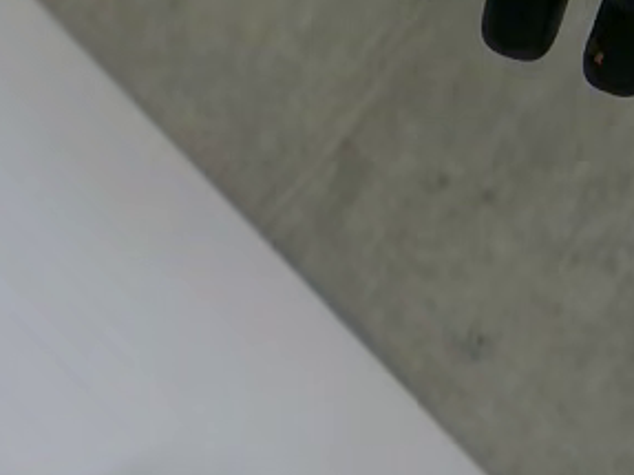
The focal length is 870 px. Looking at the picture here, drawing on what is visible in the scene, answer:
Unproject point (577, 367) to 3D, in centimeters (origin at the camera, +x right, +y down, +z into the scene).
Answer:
(20.5, 10.3, 69.6)

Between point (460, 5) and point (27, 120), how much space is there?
36.0 centimetres

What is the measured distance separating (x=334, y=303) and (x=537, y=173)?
0.681ft

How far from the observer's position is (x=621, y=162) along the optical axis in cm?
67.5

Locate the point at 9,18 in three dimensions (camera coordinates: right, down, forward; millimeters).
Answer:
(-289, -206, 808)

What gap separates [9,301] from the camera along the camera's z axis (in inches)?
19.58

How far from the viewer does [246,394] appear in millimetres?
586

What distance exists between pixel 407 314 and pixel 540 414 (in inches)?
5.30

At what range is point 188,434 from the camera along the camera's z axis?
1.680 feet

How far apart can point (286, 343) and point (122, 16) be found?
38.4 cm

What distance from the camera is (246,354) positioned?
24.62 inches

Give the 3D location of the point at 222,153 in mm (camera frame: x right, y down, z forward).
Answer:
(-89, -78, 814)

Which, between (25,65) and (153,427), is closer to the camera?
(153,427)

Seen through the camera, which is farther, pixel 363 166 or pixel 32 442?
pixel 363 166

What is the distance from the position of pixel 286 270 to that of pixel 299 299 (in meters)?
0.038

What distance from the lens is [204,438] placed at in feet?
1.698

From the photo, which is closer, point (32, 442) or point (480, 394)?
point (32, 442)

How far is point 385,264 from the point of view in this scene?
0.756m

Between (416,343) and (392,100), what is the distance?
20.8cm

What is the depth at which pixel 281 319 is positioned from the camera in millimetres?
705

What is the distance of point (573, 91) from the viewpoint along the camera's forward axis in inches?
27.01
